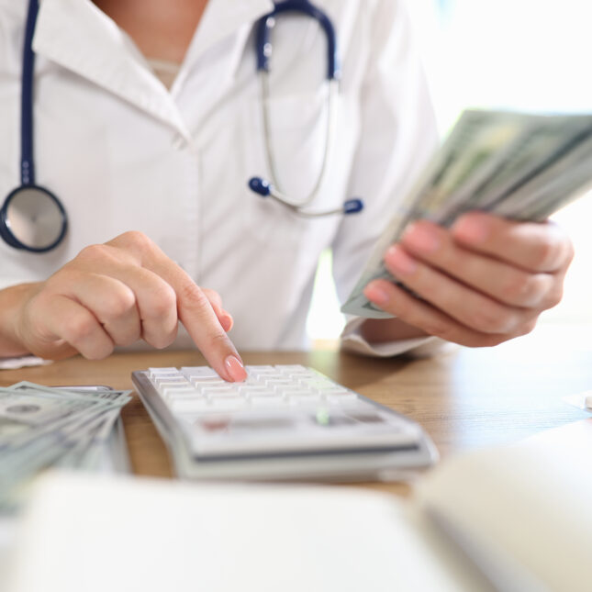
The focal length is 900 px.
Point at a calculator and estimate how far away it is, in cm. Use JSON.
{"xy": [278, 428], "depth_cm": 45.4}
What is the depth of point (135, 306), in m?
0.58
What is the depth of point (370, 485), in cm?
45.1
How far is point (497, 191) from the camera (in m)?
0.52
